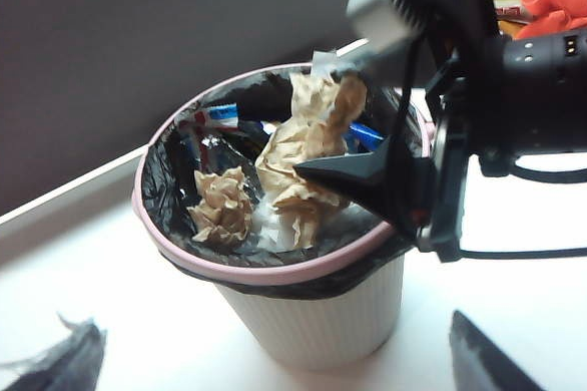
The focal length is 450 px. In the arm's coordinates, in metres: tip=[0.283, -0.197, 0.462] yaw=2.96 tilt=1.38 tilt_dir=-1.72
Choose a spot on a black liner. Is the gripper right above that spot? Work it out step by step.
Black liner: pixel (262, 94)
Where the gripper would land: below the picture
Gap right in the picture: about -0.077 m
Gap up in the picture: about 0.348 m
Picture right, in the arm's axes = (cos(yaw), sin(yaw)) = (cos(2.96), sin(2.96)) = (-0.984, 0.181)
Picture up, in the arm's axes = (-sin(yaw), cos(yaw)) = (-0.181, -0.984)
Move = gap right * picture right + gap up * picture up = -0.077 * (-0.984, 0.181) + 0.348 * (-0.181, -0.984) = (0.013, -0.356) m
New position = tip + move = (0.283, -0.197) + (0.013, -0.356) = (0.296, -0.553) m
Length of the move = sqrt(0.013^2 + (-0.356)^2) = 0.356 m
Lined up (within 0.02 m)? 0.356 >= 0.02, so no
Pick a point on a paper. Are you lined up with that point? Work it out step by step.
Paper: pixel (222, 213)
Where the gripper would land: below the picture
Gap right in the picture: about -0.089 m
Gap up in the picture: about 0.183 m
Picture right, in the arm's axes = (cos(yaw), sin(yaw)) = (cos(2.96), sin(2.96)) = (-0.984, 0.181)
Picture up, in the arm's axes = (-sin(yaw), cos(yaw)) = (-0.181, -0.984)
Move = gap right * picture right + gap up * picture up = -0.089 * (-0.984, 0.181) + 0.183 * (-0.181, -0.984) = (0.054, -0.196) m
New position = tip + move = (0.283, -0.197) + (0.054, -0.196) = (0.337, -0.393) m
Length of the move = sqrt(0.054^2 + (-0.196)^2) = 0.203 m
Lined up (within 0.02 m)? 0.203 >= 0.02, so no
